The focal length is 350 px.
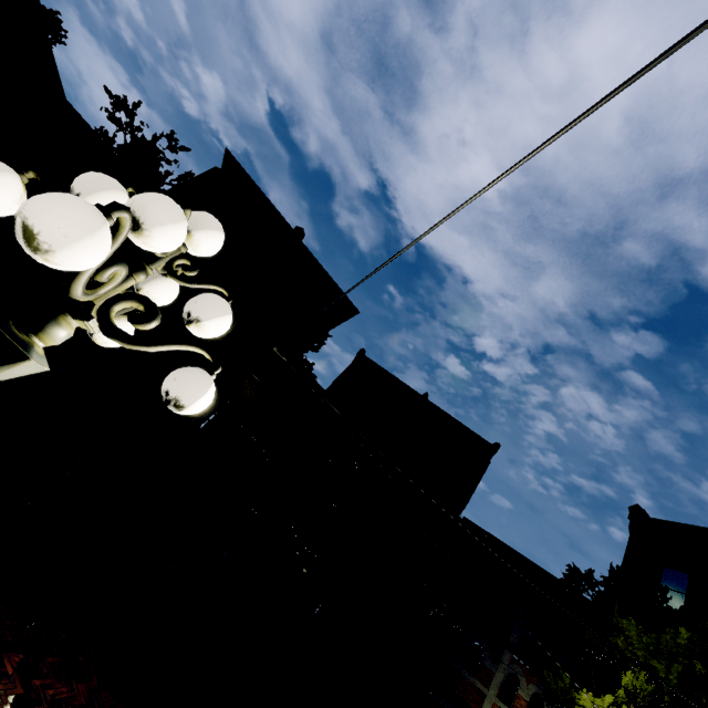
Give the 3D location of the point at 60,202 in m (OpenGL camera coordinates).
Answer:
(-0.90, 0.46, -1.09)

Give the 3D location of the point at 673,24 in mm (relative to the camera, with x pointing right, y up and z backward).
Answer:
(70604, 72806, -78312)

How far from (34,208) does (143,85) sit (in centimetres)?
10769

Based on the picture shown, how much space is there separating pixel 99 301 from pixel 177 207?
2.05 feet

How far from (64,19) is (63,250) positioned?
112 meters

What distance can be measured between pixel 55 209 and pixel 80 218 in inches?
2.3

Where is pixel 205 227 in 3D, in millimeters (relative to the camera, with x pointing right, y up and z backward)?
(-804, 684, -1912)

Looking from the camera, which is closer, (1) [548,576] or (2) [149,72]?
(1) [548,576]

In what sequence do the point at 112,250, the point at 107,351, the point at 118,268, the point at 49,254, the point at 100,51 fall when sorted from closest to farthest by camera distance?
the point at 49,254, the point at 112,250, the point at 118,268, the point at 107,351, the point at 100,51

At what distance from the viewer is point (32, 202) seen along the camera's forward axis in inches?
41.9

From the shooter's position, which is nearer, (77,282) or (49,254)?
(49,254)

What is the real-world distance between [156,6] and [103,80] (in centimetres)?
1968

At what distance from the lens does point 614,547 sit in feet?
253

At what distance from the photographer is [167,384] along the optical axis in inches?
68.2

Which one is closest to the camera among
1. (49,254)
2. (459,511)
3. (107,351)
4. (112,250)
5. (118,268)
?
(49,254)

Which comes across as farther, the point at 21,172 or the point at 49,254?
the point at 21,172

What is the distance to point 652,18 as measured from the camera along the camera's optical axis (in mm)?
79062

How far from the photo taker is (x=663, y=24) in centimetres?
7881

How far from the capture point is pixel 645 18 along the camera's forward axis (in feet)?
260

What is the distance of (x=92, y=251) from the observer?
116 centimetres

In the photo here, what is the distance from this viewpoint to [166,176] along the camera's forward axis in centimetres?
1397

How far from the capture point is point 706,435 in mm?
78625

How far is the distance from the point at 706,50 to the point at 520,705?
409 ft
